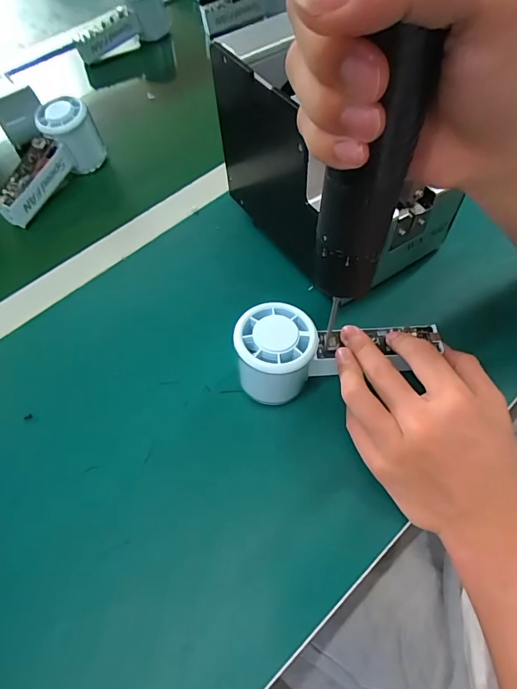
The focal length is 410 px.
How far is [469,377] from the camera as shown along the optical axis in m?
0.279

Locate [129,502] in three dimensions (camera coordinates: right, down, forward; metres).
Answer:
(-0.095, 0.116, 0.292)

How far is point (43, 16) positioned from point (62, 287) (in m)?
0.643

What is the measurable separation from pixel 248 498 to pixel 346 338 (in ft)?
0.448

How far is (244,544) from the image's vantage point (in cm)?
27.7

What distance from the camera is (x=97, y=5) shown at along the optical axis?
3.049 feet

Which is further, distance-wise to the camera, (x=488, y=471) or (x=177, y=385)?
(x=177, y=385)

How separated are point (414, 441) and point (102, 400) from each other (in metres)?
0.241

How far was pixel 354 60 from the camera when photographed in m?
0.136

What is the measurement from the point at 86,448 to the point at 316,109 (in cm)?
27.6

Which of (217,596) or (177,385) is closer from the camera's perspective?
(217,596)

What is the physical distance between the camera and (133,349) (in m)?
0.362

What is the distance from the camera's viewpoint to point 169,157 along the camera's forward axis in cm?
59.2

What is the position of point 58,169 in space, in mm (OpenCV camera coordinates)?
(-225, -194, 475)

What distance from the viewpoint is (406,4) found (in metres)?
0.114

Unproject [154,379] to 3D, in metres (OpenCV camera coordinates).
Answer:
(-0.088, 0.030, 0.344)

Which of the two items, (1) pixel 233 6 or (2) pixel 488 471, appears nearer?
(2) pixel 488 471

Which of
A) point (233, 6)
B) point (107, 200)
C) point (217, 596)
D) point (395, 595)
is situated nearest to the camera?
point (217, 596)

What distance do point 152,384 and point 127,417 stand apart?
0.035 m

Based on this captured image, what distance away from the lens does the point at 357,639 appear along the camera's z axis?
1.290ft

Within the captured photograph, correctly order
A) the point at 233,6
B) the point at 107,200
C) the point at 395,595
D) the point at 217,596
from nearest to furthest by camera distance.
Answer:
the point at 217,596 < the point at 395,595 < the point at 107,200 < the point at 233,6

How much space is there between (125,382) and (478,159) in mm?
287

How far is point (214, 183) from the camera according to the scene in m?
0.462
